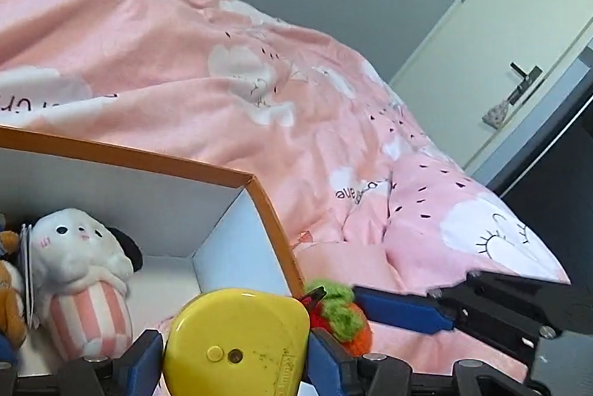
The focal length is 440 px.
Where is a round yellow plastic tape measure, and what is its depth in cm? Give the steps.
Location: (235, 352)
Opposite edges: (166, 346), (303, 373)
Apparent size = √((303 − 166)² + (373 − 346)²) = 140 px
Actual size ≈ 4.5 cm
Depth = focal length × actual size ÷ apparent size = 440 × 4.5 ÷ 140 = 14.1 cm
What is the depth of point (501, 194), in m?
2.012
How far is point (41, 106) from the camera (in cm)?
40.0
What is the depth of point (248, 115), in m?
0.590
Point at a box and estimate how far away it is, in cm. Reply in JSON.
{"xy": [206, 229], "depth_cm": 39.3}
